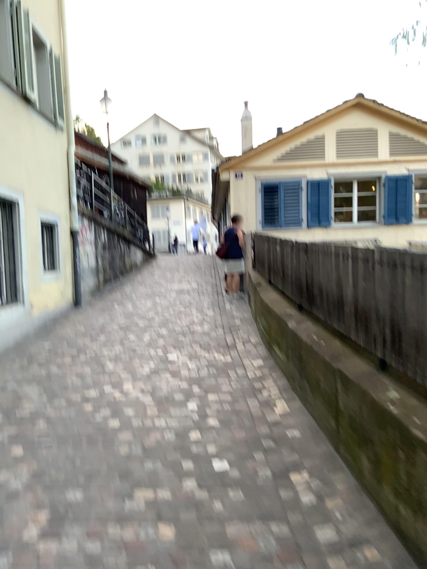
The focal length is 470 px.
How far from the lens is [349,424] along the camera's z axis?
2.58 meters

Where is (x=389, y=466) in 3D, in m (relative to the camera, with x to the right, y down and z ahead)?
(0.78, 0.83, 2.08)

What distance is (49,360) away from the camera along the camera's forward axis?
4.95 metres

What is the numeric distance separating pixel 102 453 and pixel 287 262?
97.7 inches

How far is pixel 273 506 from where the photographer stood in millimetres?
2408

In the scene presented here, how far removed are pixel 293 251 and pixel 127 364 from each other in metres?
2.00

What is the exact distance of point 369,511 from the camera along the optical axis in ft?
7.49

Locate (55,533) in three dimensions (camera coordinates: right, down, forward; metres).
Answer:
(-0.73, 1.18, 2.18)

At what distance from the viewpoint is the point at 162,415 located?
3.50m

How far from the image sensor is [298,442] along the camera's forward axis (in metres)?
3.06

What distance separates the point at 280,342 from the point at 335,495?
6.60 ft

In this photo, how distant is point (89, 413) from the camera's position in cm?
351

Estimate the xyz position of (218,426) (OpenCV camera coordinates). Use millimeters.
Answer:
(38, 1051, 3334)

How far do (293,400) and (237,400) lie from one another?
44cm

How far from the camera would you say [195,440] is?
3.13 metres

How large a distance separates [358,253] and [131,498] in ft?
6.03

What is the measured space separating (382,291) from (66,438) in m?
2.20

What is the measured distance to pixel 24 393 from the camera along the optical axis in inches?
154
